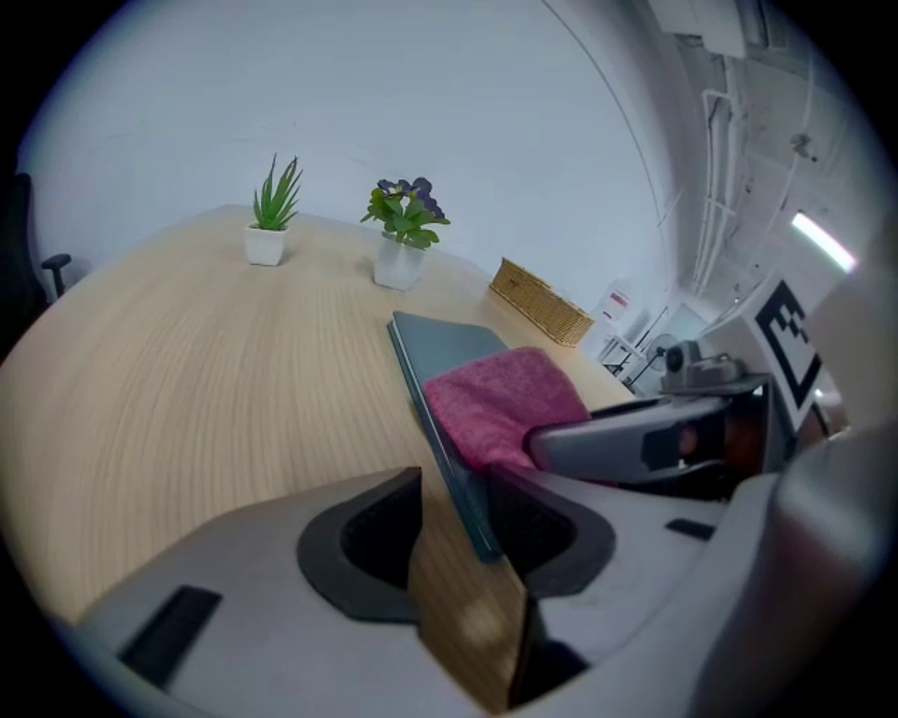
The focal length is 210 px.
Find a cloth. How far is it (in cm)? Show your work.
Pixel: (487, 403)
Edge pixels: (455, 442), (557, 368)
Span in pixels = √((557 − 455)² + (442 − 368)²) = 126 px
True span ≈ 7.3 cm
Depth = focal length × true span / span in pixels = 210 × 7.3 / 126 = 12.2 cm
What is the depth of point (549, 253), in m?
1.180
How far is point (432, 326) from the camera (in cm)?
23.1
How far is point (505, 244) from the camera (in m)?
1.018
